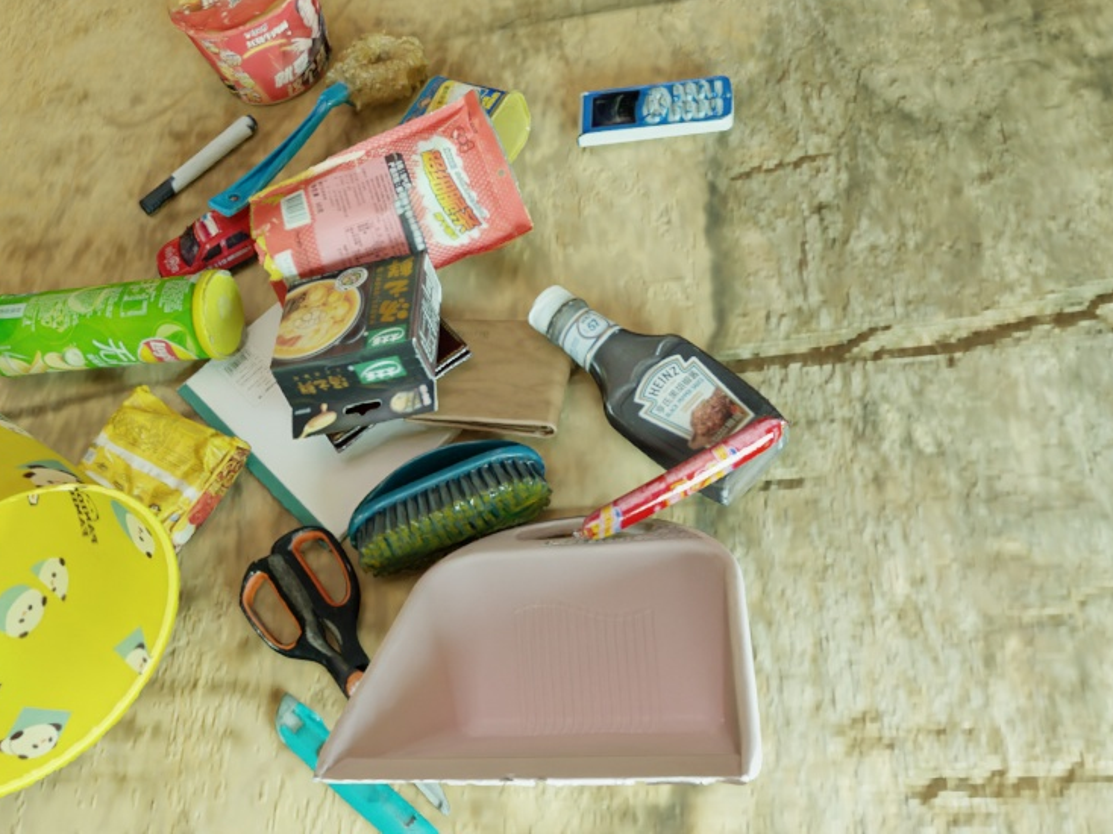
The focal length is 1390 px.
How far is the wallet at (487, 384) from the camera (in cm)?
101.3
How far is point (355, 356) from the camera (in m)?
0.986
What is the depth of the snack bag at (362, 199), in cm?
108.3
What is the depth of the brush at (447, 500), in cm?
95.4
